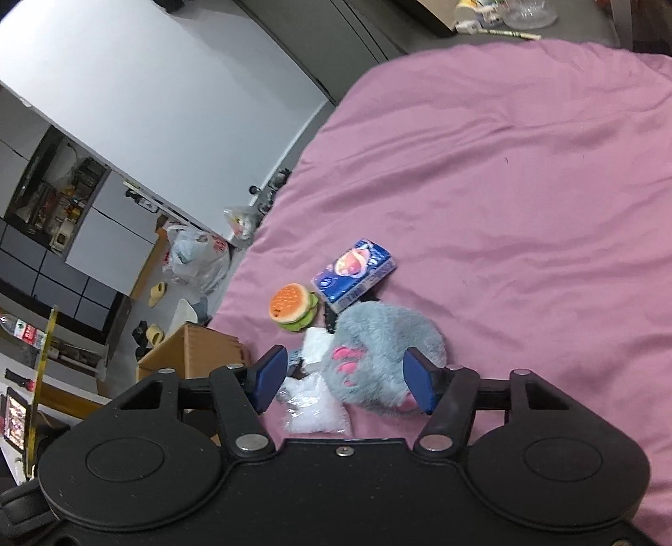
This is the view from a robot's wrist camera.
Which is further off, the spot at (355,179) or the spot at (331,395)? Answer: The spot at (355,179)
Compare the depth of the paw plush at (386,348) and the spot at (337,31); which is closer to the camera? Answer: The paw plush at (386,348)
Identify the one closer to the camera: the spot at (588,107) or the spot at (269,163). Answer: The spot at (588,107)
